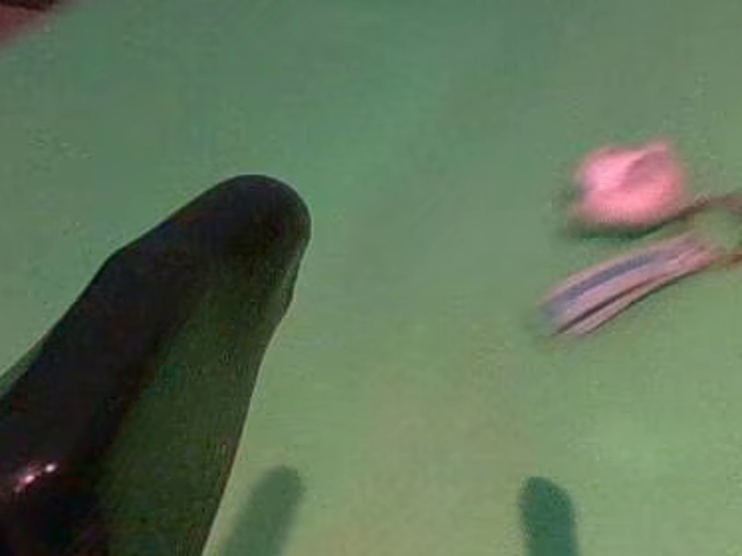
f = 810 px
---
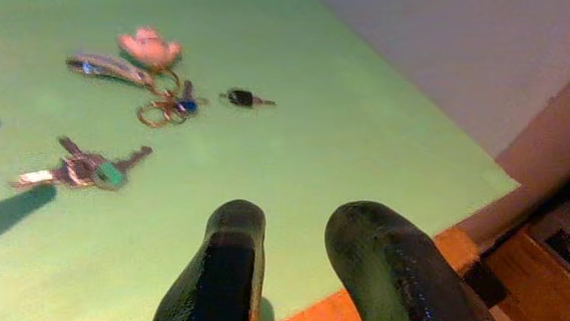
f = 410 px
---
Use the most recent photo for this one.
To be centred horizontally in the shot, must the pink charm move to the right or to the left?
right

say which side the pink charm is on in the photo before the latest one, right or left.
right

